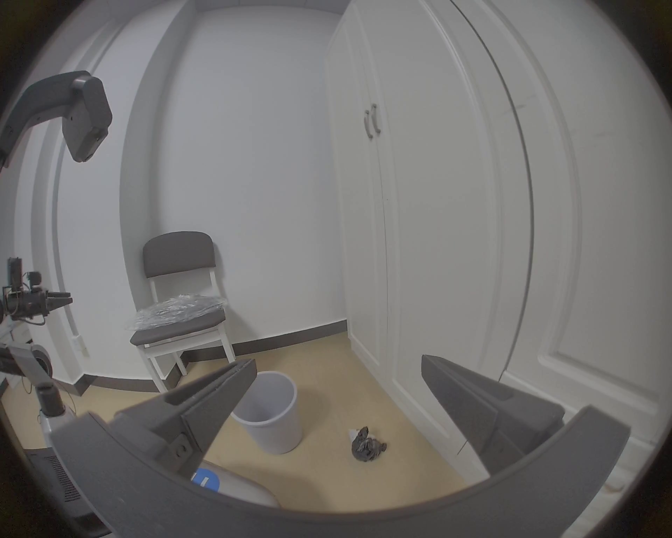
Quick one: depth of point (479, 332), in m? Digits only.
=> 0.288
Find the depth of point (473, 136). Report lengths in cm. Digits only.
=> 22.7
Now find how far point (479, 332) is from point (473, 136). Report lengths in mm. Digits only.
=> 370
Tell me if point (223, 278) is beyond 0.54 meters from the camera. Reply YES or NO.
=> YES
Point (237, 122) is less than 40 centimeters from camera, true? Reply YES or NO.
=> NO
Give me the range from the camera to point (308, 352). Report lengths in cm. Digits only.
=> 106.2
